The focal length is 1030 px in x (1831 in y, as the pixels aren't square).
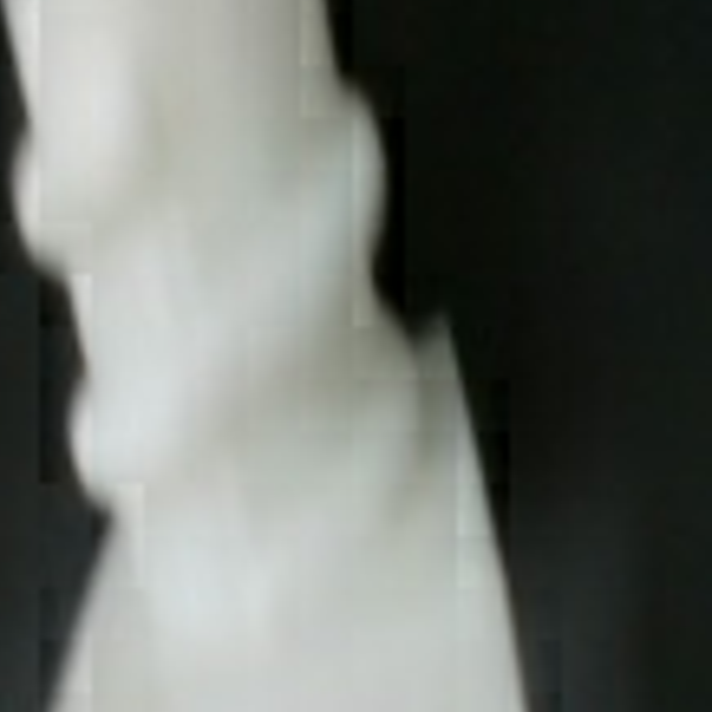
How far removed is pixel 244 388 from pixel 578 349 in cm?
3.5

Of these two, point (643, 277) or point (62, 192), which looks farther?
point (643, 277)

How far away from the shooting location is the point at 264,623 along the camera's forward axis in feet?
0.205

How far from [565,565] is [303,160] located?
37 millimetres

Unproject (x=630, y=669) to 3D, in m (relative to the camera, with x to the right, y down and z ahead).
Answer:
(0.025, 0.016, 0.093)

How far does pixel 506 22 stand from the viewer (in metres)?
0.085

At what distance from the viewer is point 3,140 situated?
8.5 centimetres

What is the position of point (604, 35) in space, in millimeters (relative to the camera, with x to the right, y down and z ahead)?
(20, -14, 85)

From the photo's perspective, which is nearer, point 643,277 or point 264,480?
point 264,480

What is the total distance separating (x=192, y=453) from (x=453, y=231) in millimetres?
30

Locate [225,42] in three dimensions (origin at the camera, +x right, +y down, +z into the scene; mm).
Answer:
(-8, -11, 65)

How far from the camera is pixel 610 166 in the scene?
0.283 feet

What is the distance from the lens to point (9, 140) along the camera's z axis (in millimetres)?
85

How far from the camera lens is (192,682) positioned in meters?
0.063

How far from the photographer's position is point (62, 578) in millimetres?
91

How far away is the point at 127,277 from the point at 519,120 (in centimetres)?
3.6

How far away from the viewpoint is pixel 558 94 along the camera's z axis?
0.281 ft

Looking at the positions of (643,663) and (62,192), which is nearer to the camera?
(62,192)

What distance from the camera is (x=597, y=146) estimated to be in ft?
0.283

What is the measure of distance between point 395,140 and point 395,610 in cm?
3.1
